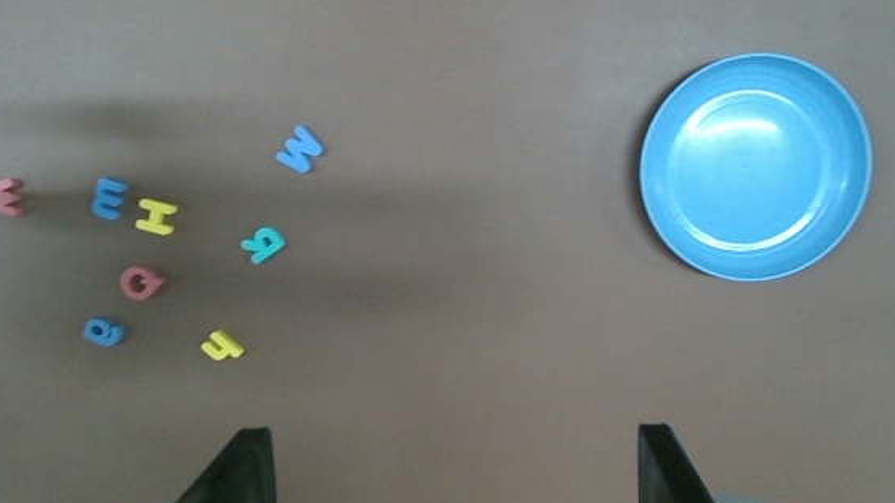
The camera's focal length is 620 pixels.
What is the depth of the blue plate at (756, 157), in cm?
53.4
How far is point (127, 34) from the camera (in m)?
0.565
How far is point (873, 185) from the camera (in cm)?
55.4
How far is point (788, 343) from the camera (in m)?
0.578
